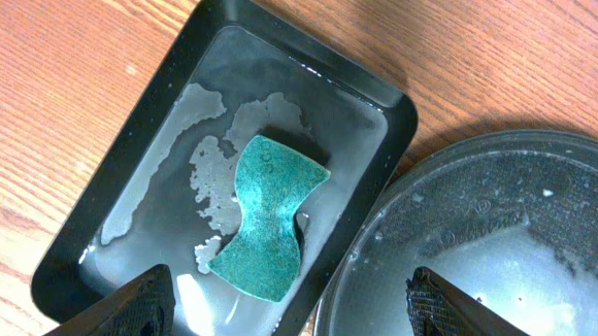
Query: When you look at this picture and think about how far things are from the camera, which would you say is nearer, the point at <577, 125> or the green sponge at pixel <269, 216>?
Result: It looks like the green sponge at pixel <269, 216> is nearer.
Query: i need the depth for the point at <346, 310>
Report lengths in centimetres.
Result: The camera is 28.1 centimetres from the point at <346, 310>.
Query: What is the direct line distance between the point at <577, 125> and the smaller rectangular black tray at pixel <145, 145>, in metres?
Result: My estimate is 0.379 metres.
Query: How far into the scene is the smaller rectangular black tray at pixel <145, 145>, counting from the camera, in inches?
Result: It's roughly 10.7 inches from the lens.
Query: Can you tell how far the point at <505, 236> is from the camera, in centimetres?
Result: 29.0 centimetres.
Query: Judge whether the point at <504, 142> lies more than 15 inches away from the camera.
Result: No
